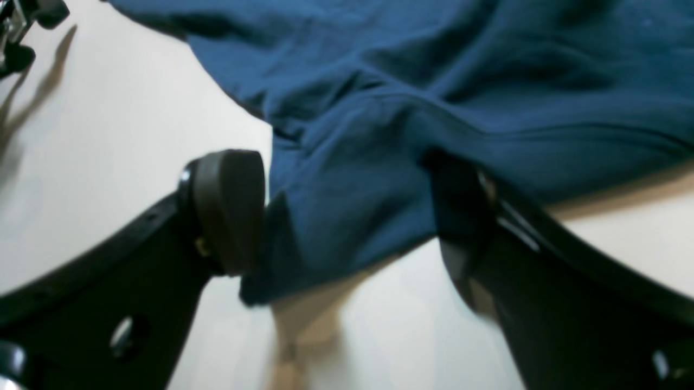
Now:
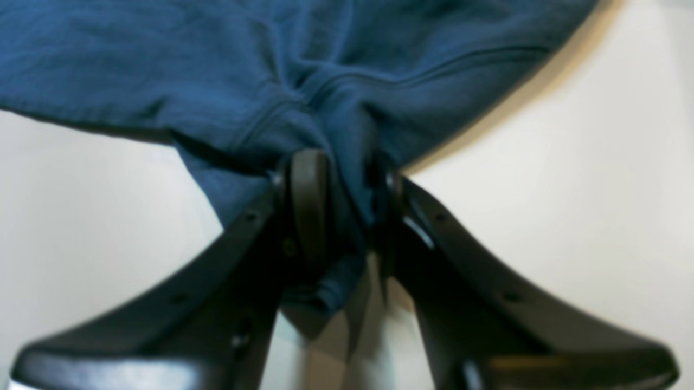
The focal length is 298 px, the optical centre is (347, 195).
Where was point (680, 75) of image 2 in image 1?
out of view
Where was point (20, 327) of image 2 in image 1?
out of view
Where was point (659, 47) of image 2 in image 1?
out of view
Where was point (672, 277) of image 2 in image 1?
out of view
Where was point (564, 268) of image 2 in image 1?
out of view
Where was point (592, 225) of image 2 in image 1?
out of view
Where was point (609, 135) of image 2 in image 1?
out of view
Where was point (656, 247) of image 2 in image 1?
out of view
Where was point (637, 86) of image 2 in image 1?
out of view
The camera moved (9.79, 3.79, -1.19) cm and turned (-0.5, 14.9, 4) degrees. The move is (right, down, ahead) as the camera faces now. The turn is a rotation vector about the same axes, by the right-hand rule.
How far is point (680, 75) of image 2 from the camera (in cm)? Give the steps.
In image 1: out of view, so can't triangulate
Estimated depth ~ 13.2 cm
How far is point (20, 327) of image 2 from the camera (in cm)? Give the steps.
In image 1: out of view, so can't triangulate
Estimated depth ~ 12.7 cm
